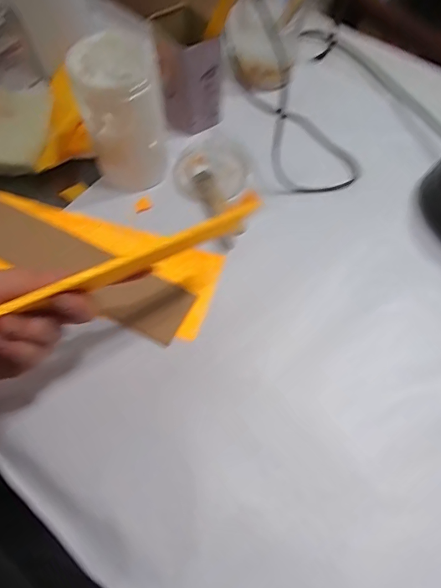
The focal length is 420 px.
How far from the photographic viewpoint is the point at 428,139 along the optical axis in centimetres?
52.3

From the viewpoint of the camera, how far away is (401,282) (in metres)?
0.451

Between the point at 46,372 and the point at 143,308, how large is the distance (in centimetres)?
10.8

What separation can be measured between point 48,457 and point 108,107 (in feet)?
1.054

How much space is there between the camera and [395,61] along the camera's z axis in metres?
0.602

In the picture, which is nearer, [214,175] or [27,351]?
[27,351]

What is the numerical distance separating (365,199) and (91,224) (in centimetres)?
31.5

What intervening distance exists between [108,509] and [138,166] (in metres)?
0.355

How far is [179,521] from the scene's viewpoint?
349 mm

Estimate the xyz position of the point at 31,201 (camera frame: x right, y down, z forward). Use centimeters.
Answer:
(-21.9, -10.7, 49.0)

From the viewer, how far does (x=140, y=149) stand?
1.521ft

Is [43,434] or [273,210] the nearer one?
[43,434]

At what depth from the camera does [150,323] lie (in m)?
0.419

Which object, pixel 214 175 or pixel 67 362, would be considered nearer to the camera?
pixel 67 362

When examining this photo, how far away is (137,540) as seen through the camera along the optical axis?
0.341 metres

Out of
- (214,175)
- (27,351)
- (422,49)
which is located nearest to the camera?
(27,351)

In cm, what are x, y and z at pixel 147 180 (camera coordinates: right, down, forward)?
(-8.9, -13.7, 51.0)

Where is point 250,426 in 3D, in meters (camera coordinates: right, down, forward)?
(0.027, 0.120, 0.383)

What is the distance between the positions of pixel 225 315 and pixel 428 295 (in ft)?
0.706

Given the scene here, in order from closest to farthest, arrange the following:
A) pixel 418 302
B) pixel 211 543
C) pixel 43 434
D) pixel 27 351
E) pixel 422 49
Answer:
pixel 27 351 < pixel 211 543 < pixel 43 434 < pixel 418 302 < pixel 422 49

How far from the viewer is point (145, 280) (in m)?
0.428

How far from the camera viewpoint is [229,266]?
0.450m

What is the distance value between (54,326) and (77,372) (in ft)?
0.413
